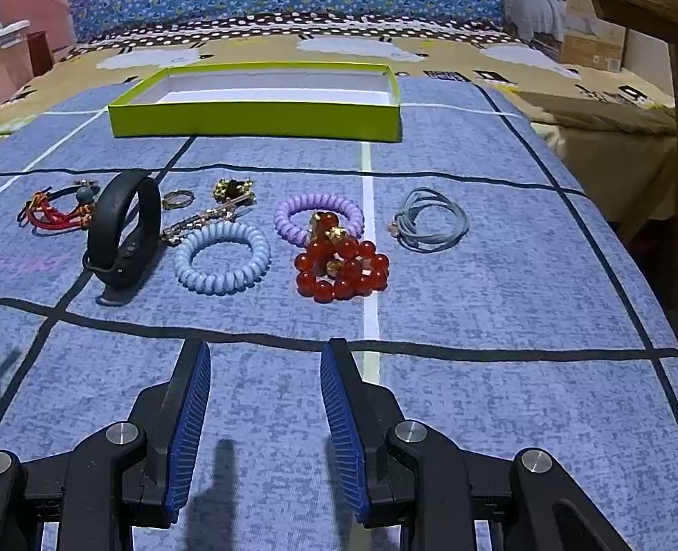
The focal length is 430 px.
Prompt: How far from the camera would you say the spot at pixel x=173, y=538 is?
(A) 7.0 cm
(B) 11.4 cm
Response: B

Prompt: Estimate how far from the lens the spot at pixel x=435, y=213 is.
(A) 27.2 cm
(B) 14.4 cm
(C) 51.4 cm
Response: A

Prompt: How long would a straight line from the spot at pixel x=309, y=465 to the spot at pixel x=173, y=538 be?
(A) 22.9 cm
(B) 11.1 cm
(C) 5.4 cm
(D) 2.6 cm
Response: C

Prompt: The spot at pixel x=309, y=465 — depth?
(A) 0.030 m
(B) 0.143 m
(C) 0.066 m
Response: B

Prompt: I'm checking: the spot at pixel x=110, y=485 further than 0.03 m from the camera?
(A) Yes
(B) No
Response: A

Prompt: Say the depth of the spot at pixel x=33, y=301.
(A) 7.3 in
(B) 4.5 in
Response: A

